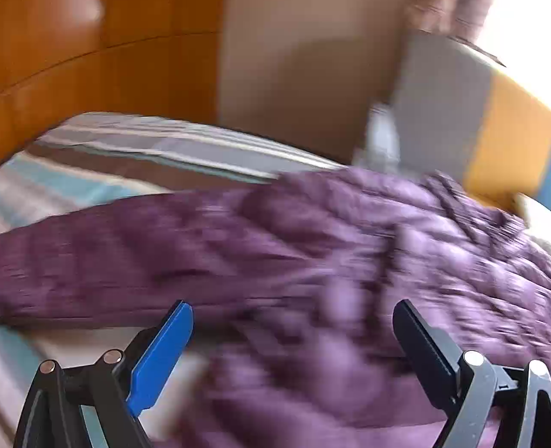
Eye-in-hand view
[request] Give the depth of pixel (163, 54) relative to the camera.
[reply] 86.2 cm
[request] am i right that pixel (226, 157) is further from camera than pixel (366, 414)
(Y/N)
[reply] Y
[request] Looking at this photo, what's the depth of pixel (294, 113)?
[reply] 126.9 cm
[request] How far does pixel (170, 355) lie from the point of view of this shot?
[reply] 8.3 cm
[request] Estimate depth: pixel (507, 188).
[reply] 71.3 cm
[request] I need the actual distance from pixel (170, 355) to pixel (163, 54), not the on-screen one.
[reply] 117.4 cm
